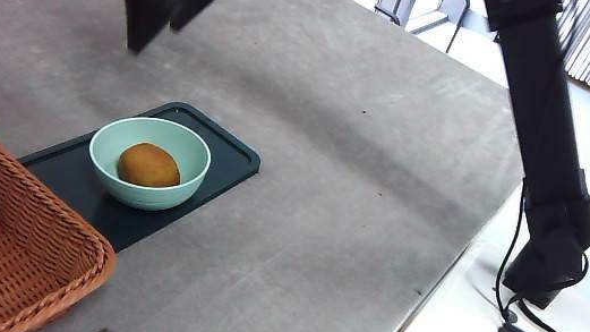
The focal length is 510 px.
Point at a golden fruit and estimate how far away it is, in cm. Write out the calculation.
Location: (147, 163)
Edge pixels: (118, 165), (177, 165)
Size in pixels = 177 - 118 = 59 px
Physical size ≈ 6.1 cm
Depth = focal length · physical size / size in pixels = 510 · 6.1 / 59 = 52.7 cm
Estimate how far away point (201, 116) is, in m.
0.703
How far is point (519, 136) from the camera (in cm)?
51.5
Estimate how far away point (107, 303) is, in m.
0.470
